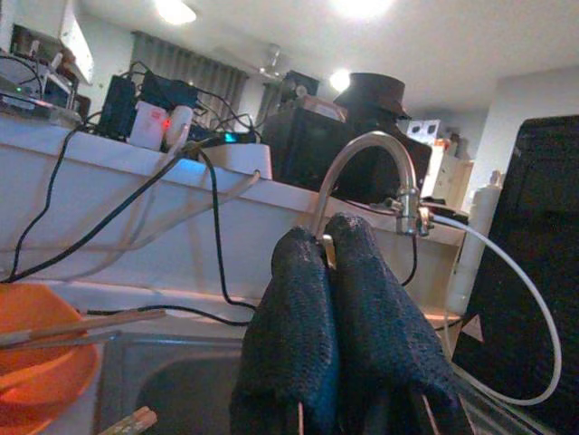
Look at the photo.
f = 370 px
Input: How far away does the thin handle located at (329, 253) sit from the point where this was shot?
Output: 0.087 m
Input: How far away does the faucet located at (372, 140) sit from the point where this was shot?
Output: 0.457 m
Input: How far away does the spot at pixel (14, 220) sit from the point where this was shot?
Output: 0.426 m
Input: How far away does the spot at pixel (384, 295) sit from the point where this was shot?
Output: 0.067 m
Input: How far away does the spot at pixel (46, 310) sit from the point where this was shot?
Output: 0.373 m
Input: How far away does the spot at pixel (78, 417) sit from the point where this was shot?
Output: 0.317 m
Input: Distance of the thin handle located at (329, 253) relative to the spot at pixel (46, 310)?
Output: 0.396 m
